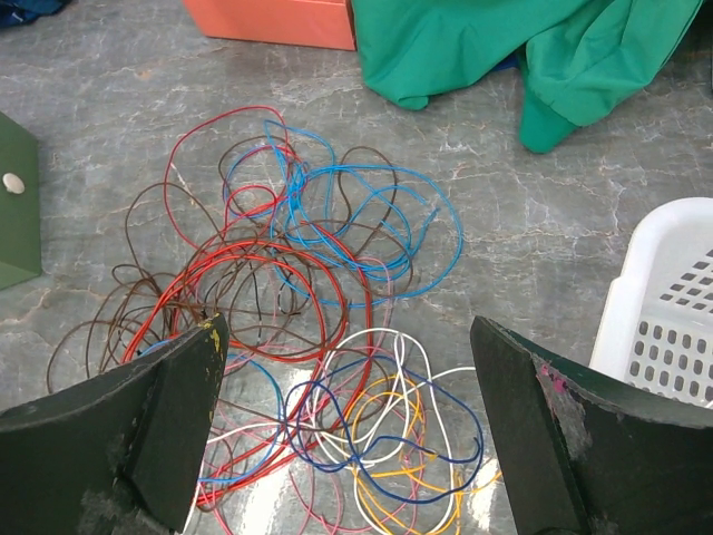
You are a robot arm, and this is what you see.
Query: Tell me: right or left, which direction moves the gripper away from the white basket at (657,323)?
Result: Left
Query: is the robot hand on the right or left of the green garment at (501,45) in this shot?
Result: Left
Query: Considering only the image's vertical axis, to reach the white basket at (657,323), which way does the green garment at (501,45) need to move?
Result: Down
